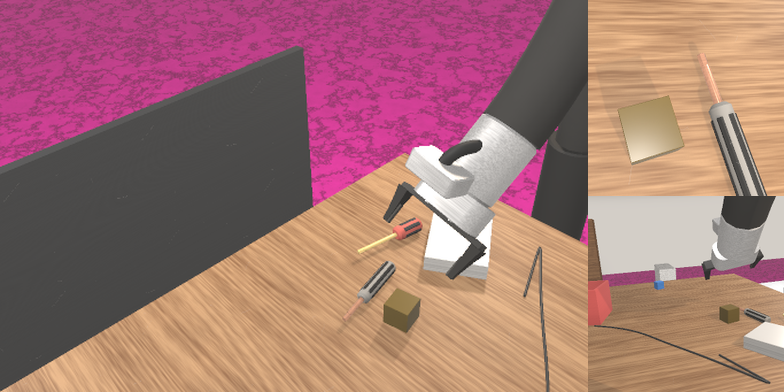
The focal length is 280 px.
[request] Find the real distance, not the image one, between the cube @ (650, 129) and the screwdriver @ (734, 149).
[a] 5 inches
[b] 1 inch
[c] 10 inches
[d] 2 inches
[reply] [d]
[request] Find the real distance, not the image one, between the surface at (776, 1) and the surface at (729, 17).
[a] 4 inches
[b] 2 inches
[reply] [b]
[request] Find the real distance, not the image one, between the surface at (605, 185) and the surface at (773, 126).
[a] 5 inches
[b] 8 inches
[reply] [a]
[request] Which is farther out, the surface at (773, 126) or the surface at (776, 1)?
[a] the surface at (776, 1)
[b] the surface at (773, 126)
[reply] [a]
[request] Is the cube @ (650, 129) more distant from the camera than 4 inches?
[a] No
[b] Yes
[reply] [b]
[request] For this image, determine the depth of the screwdriver @ (734, 149).
[a] 4 inches
[b] 7 inches
[reply] [b]
[request] Estimate the camera's range to the surface at (647, 112).
[a] 30 inches
[b] 14 inches
[c] 7 inches
[reply] [c]
